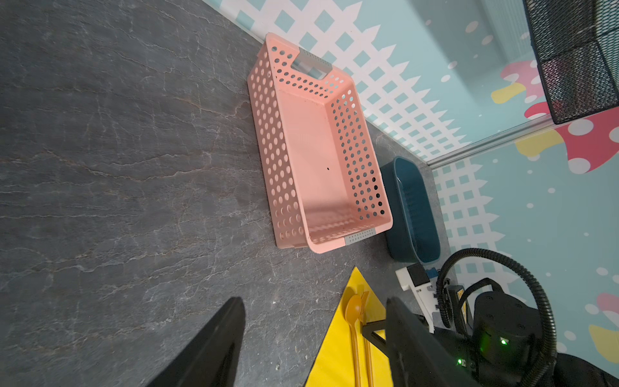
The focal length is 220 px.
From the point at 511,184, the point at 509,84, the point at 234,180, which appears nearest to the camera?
the point at 234,180

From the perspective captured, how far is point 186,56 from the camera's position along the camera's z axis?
0.306 meters

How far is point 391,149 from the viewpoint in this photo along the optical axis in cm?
67.6

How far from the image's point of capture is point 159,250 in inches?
8.88

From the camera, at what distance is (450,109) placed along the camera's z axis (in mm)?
659

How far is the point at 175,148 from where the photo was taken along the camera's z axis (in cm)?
26.3

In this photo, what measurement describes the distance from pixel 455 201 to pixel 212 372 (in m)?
0.975

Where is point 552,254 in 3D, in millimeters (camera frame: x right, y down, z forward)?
(692, 183, 625)

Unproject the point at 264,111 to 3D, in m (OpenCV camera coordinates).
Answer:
(-0.072, -0.105, 0.318)

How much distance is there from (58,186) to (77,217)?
0.030m

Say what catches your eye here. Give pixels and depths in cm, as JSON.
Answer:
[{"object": "napkin", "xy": [335, 362], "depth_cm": 32.5}]

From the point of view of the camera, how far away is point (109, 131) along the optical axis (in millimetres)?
226

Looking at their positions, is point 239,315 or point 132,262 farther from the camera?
point 132,262

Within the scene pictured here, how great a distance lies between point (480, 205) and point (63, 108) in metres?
1.031

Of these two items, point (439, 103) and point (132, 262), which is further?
point (439, 103)

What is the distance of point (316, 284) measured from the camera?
1.127 ft

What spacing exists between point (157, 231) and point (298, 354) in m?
0.230

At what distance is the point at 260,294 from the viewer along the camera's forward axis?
0.282 metres
